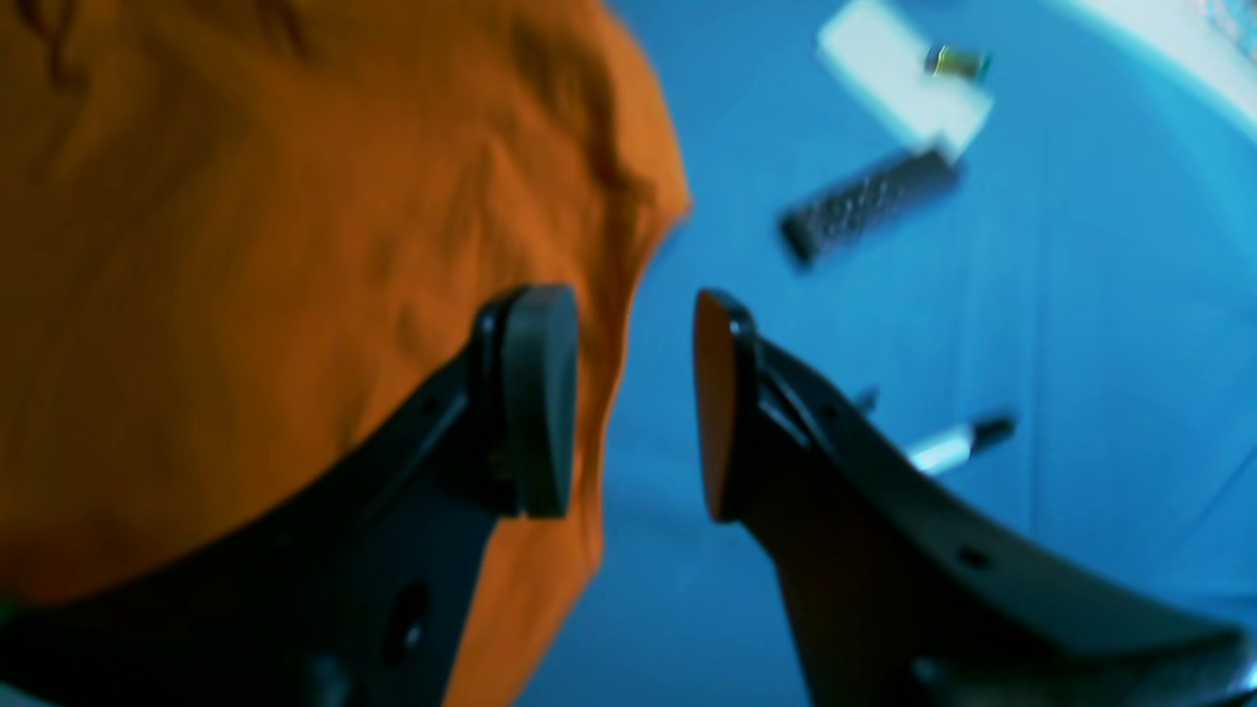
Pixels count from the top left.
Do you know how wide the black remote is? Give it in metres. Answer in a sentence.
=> I'd say 0.035 meters.
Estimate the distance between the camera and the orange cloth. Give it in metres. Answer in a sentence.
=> Its depth is about 0.287 meters.
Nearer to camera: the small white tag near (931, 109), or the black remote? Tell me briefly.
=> Looks like the black remote.
